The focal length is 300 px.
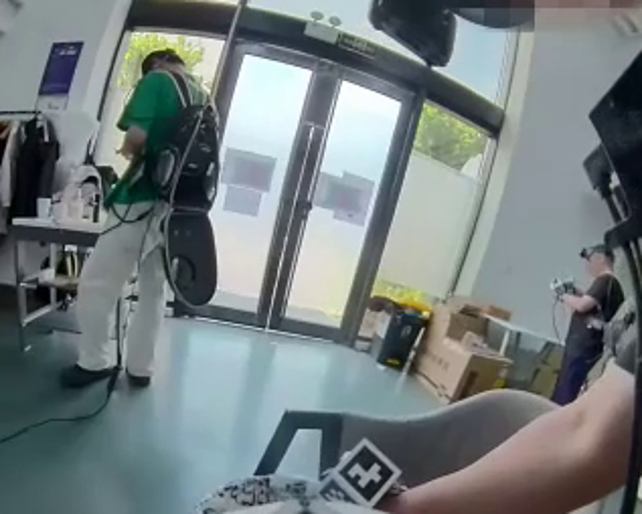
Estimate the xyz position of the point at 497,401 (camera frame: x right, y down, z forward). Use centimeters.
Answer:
(30.9, 23.0, 44.6)

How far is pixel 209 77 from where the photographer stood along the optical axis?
2438 millimetres

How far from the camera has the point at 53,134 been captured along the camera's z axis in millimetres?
1782

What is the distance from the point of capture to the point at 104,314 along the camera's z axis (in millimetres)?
1257

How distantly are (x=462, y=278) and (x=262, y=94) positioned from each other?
7.966ft

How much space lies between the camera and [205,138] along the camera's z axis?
1313 mm

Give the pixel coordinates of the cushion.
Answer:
[260,492]

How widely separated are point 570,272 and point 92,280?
4.226m

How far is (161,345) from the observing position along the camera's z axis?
1873mm

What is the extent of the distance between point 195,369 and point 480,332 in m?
2.302

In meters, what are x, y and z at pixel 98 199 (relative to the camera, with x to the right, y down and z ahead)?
(-1.357, -0.435, 1.718)

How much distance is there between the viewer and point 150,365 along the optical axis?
137.7 cm

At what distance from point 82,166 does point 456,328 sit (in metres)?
3.070

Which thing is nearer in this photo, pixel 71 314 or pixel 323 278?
pixel 71 314

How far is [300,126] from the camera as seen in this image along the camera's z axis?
260.9cm

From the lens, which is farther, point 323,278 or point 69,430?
point 323,278

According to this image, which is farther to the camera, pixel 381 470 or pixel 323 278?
pixel 323 278

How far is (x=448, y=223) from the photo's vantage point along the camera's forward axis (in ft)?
9.676
